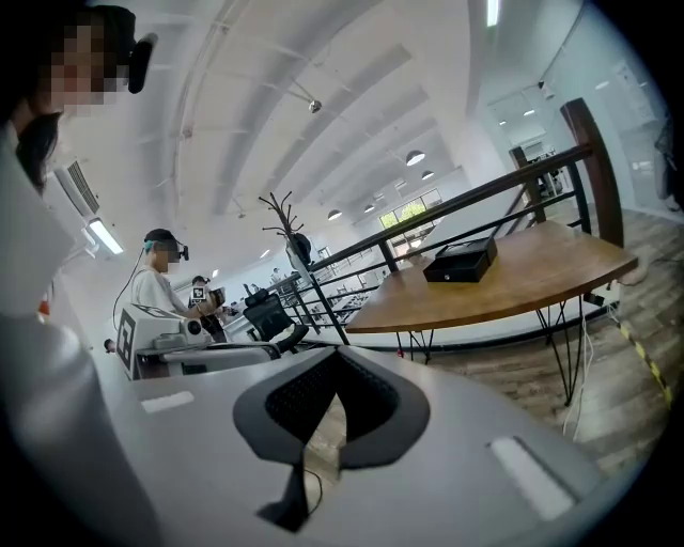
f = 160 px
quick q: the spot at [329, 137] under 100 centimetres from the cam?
no

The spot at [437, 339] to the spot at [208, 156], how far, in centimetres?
475.7 centimetres or so.

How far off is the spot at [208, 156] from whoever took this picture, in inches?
92.1 inches from the camera.

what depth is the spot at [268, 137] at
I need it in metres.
2.826 metres.

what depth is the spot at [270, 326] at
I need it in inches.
It's roughly 80.7 inches from the lens.

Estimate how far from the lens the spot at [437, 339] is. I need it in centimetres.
About 117.1 centimetres.

